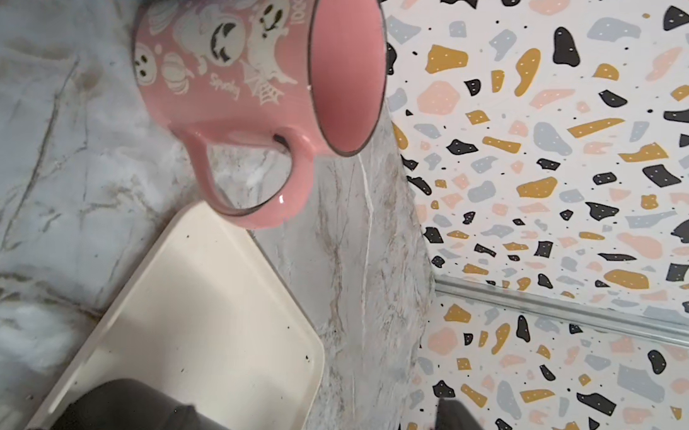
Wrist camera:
> Say how much deeper the spot at pixel 481,416 sits than the spot at pixel 150,213. [centimetres] Format: JSON
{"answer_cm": 59.6}
> camera to the spot at pixel 9,58 distance pls
[centimetres] Format: JSON
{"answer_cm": 17.4}
> What's the z-distance of the spot at pixel 459,195 from the camera, in centimetres? Format: JSON
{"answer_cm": 73.2}
> which of the spot at pixel 493,404 and the spot at pixel 1,80 does the camera see from farther away
Format: JSON
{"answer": "spot at pixel 493,404"}
> Estimate the camera's range to the spot at pixel 297,119. [centimetres] Format: JSON
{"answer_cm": 18.8}
> Work out how far the spot at pixel 493,404 is from the spot at pixel 150,213. [centimetres] Format: JSON
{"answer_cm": 79.9}
